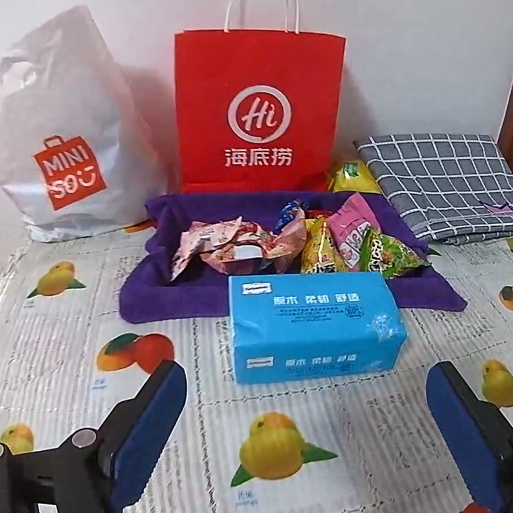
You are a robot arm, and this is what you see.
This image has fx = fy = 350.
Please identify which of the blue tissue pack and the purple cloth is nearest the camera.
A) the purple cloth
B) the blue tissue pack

B

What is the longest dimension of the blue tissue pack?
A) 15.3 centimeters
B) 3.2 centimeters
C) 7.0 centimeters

A

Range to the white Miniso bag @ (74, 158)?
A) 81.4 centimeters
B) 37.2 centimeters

B

